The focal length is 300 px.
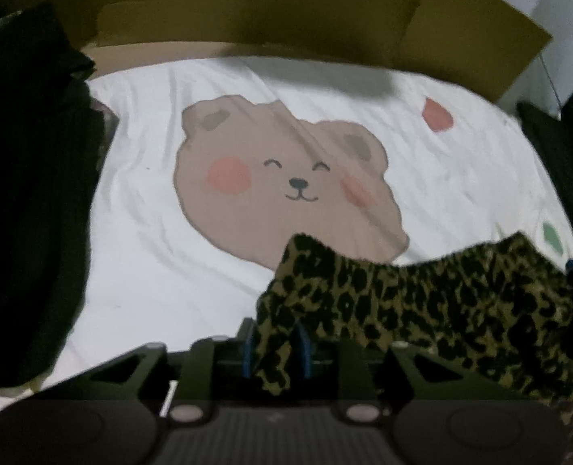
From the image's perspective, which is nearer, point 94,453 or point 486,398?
point 94,453

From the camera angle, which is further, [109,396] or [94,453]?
[109,396]

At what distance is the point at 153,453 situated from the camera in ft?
0.13

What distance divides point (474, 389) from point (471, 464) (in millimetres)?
32

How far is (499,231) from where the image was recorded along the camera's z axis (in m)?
0.29

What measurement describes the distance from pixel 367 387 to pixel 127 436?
2.30 inches

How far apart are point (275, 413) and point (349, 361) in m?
0.04

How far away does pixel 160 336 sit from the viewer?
0.623 ft

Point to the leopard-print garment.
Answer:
(419, 294)

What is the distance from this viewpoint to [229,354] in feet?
0.30

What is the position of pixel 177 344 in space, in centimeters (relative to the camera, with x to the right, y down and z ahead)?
(-7.6, 7.7, 19.0)

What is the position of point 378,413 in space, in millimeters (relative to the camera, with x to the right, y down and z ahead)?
(20, 38, 54)

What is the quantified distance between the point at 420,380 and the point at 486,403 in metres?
0.02

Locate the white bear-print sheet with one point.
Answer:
(196, 269)

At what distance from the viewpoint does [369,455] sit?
42 millimetres

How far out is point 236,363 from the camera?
0.09 meters

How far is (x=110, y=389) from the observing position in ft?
0.20

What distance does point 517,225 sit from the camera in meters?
0.31
